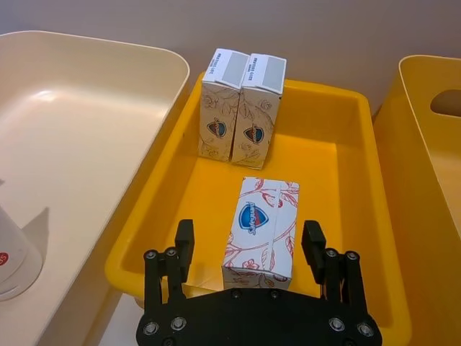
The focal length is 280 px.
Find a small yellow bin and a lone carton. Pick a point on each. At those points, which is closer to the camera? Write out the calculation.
Small yellow bin: pixel (334, 169), depth ≈ 31.8 cm
Lone carton: pixel (261, 229), depth ≈ 15.2 cm
Compare the depths: 15.2 < 31.8
Closer: lone carton
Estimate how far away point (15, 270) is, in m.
0.207
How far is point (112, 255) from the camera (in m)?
0.172
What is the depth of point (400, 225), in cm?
19.5
